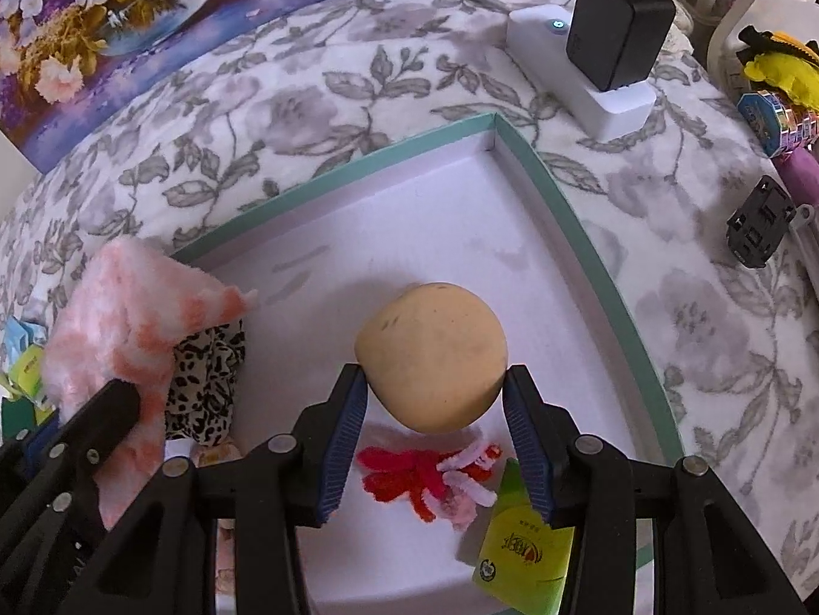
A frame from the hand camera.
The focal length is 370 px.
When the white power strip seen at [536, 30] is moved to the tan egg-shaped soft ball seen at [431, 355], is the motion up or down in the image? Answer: down
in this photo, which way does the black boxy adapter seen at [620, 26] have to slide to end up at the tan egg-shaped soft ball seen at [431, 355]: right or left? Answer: left
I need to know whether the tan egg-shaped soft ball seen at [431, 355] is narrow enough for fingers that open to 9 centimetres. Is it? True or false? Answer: true
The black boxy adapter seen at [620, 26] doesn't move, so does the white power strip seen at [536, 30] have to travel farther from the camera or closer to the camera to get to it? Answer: closer
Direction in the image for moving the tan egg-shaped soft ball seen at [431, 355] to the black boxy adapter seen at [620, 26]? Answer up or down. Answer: up
